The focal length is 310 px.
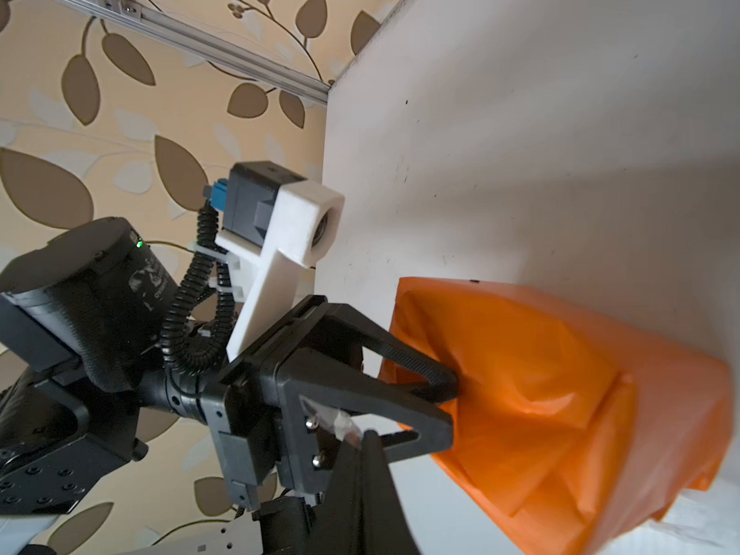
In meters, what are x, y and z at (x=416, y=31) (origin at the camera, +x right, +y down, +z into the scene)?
(0.065, -0.331, 0.439)

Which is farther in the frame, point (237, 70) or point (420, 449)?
point (237, 70)

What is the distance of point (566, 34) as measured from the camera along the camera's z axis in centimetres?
25.8

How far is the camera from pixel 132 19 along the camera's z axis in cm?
55.4

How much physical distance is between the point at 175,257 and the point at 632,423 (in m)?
0.705

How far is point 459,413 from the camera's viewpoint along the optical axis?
0.160 m

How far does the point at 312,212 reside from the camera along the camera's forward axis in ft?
0.433

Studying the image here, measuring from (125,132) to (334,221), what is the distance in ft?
2.127

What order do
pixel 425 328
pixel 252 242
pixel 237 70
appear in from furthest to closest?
pixel 237 70 → pixel 425 328 → pixel 252 242

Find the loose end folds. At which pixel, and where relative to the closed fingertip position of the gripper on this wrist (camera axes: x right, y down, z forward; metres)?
(532,384), offset (0.069, -0.008, 0.033)

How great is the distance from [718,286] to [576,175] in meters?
0.108

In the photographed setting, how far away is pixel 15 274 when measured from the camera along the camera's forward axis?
0.160m

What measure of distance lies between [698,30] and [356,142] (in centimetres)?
45.1

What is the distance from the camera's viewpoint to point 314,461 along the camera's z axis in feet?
0.509

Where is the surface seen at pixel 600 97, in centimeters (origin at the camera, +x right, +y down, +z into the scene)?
(17.2, -12.6, 23.3)

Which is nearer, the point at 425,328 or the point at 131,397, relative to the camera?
the point at 425,328

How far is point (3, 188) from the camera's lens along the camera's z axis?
0.487 m

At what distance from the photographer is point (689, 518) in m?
0.183
